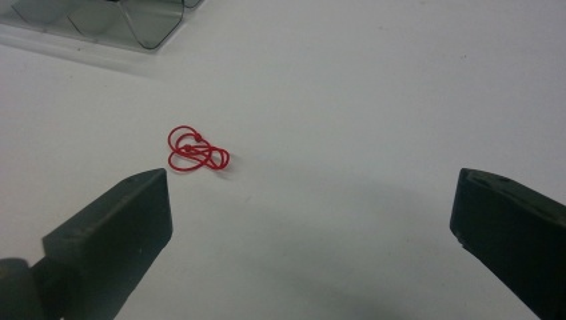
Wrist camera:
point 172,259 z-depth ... 139 mm
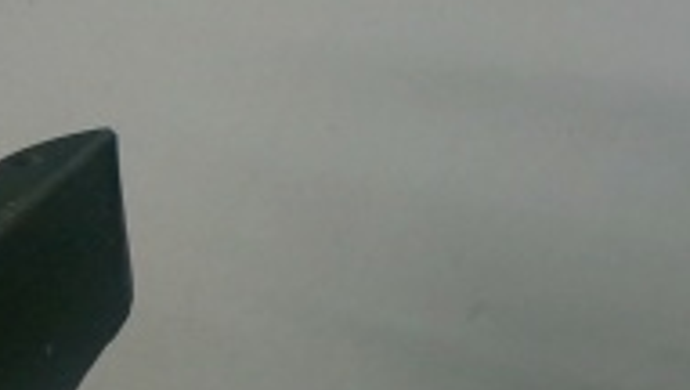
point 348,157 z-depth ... 160 mm
